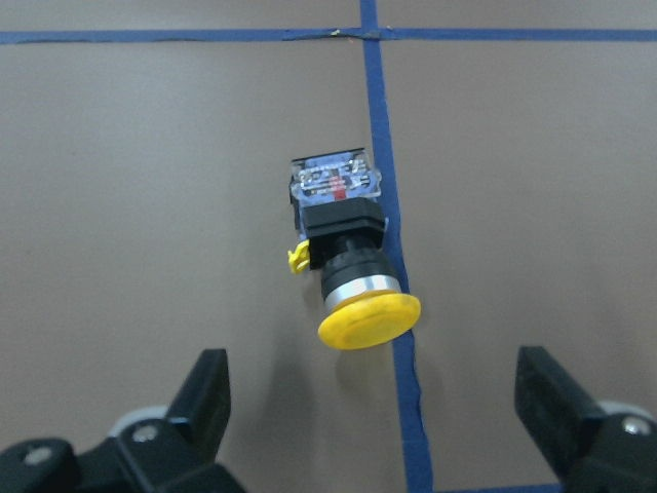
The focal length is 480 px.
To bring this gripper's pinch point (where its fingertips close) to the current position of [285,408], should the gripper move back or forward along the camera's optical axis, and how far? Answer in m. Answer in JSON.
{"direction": "forward", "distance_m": 0.022}

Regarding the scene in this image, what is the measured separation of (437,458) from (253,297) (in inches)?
3.72

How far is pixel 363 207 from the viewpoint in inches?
7.27

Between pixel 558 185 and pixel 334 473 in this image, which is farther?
pixel 558 185

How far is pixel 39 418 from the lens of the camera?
0.17 m

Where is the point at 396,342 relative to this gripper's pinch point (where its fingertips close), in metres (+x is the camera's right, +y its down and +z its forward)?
(0.013, 0.001, 0.035)

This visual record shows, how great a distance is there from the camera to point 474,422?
0.18m

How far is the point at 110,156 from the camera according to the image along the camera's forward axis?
229 millimetres

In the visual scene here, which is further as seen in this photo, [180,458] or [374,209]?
[374,209]

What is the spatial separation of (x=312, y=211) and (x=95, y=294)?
0.318 ft

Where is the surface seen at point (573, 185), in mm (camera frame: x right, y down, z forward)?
(116, -29, 235)

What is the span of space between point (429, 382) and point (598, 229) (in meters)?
0.11

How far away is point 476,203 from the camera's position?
227mm

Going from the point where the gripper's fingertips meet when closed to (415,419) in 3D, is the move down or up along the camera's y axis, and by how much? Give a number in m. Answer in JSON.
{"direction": "down", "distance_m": 0.027}

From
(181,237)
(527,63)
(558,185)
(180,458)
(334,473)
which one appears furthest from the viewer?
(527,63)

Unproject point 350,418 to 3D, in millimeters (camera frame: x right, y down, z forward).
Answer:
(5, 65, 180)

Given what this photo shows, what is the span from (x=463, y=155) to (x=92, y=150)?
18.1 cm

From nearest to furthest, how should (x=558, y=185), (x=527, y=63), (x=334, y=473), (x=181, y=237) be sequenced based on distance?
(x=334, y=473)
(x=181, y=237)
(x=558, y=185)
(x=527, y=63)

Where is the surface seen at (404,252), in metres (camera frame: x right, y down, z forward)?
(0.030, 0.003, 0.213)

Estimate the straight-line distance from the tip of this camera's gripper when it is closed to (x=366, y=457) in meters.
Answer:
0.04

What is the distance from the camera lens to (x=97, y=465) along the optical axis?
98 mm

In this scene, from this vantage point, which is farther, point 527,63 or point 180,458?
point 527,63

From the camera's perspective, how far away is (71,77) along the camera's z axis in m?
0.25

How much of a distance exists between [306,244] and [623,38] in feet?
0.80

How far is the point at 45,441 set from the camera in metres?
0.10

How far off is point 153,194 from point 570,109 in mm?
219

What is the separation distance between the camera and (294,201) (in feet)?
0.64
